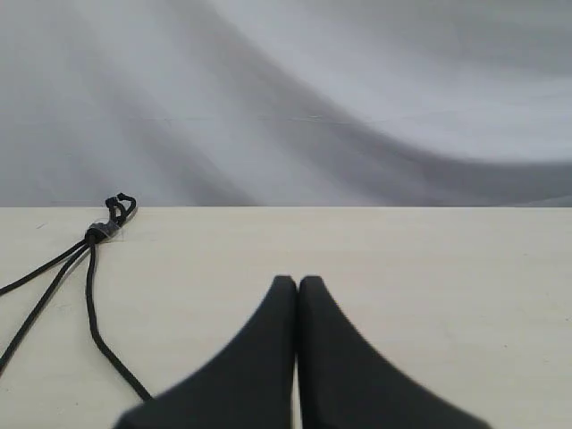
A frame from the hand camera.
1. what depth is the point at x=155, y=173 at
a) 79in
b) 292in
c) 152in
d) 41in
d)
2. Check whether the distance from the camera to the point at x=71, y=381 is below 20in.
a) No
b) Yes
b)
3. Depth estimate for the point at x=337, y=90, please.
a) 4in
b) 17in
c) 37in
d) 8in
c)
4. Report the depth value at the point at x=115, y=379.
a) 15in
b) 10in
a)
